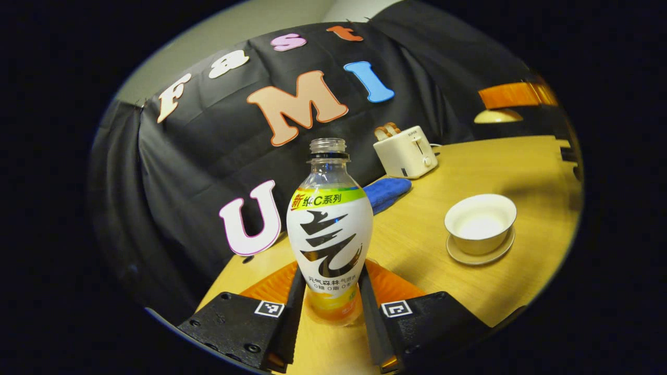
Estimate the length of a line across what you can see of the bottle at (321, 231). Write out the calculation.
True size ≈ 5.2 cm
Opposite edges: (287, 231), (371, 231)
Size in the image = 371 - 287 = 84 px
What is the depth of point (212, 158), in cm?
57.6
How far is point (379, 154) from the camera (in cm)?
60.6
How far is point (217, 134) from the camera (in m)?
0.58
